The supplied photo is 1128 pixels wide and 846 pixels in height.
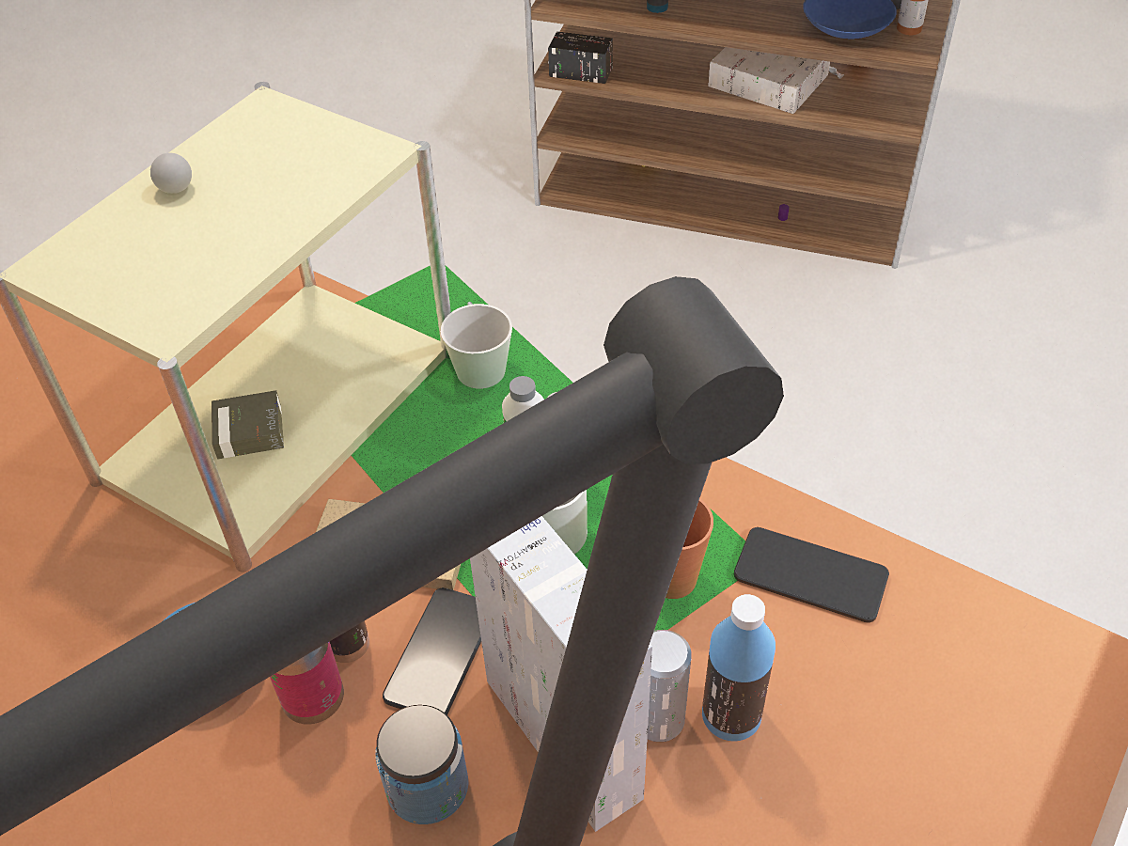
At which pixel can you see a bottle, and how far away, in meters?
(738, 671), 1.128 meters

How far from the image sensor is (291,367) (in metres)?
1.57

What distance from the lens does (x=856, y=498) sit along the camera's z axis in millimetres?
2229

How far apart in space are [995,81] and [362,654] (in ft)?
8.26

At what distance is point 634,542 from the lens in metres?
0.69

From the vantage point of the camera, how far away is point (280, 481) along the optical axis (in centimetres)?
144.7

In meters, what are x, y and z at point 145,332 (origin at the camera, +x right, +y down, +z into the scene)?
(-0.403, -0.087, 1.171)

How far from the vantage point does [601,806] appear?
3.717 ft

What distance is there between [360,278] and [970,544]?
4.538ft

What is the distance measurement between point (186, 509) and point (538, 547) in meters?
0.56

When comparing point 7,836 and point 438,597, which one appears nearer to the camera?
point 7,836

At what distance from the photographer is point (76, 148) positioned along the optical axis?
119.04 inches

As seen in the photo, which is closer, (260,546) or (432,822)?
(432,822)

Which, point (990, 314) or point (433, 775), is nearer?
point (433, 775)

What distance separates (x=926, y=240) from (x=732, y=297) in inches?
18.94

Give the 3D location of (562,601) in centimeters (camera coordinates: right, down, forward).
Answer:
(-0.1, 14.8, 100.8)

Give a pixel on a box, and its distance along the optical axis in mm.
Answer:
(246, 424), 1471 mm

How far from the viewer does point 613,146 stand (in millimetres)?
2683

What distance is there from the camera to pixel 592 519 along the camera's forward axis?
1419 millimetres
